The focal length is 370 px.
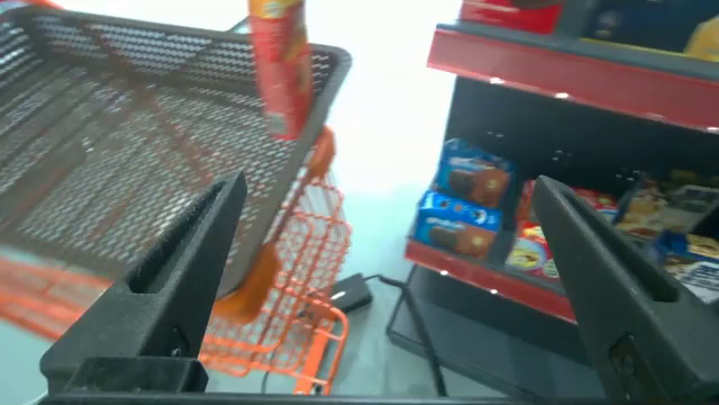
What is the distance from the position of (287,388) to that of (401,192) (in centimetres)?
75.9

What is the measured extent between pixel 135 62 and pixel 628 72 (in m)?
0.621

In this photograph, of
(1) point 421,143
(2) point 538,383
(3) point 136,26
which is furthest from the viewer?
(1) point 421,143

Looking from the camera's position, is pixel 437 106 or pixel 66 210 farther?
pixel 437 106

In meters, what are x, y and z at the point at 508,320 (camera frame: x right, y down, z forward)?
(0.397, 0.307, 1.022)

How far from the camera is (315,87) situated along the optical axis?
487 millimetres

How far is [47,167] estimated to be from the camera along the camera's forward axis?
43.9 centimetres

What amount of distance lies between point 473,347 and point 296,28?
35.24 inches

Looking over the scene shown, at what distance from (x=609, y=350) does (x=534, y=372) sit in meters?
1.008

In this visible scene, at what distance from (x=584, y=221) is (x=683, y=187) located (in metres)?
0.664

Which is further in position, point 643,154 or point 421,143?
point 421,143

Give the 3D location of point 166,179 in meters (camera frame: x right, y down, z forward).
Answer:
(-0.225, -0.033, 0.425)

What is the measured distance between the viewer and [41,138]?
0.470 meters

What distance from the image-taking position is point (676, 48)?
1.128 feet

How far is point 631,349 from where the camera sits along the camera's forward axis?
0.080m

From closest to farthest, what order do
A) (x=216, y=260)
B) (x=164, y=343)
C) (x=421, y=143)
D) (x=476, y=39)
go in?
(x=164, y=343) < (x=216, y=260) < (x=476, y=39) < (x=421, y=143)

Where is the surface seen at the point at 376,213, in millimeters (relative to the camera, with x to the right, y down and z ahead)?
(49, 19, 1339)

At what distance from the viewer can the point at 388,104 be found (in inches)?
66.82

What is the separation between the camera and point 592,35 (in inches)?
14.28

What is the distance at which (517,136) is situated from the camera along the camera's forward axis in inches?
27.53

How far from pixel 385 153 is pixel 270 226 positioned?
4.096 ft

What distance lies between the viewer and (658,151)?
620 millimetres

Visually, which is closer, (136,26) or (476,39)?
(476,39)
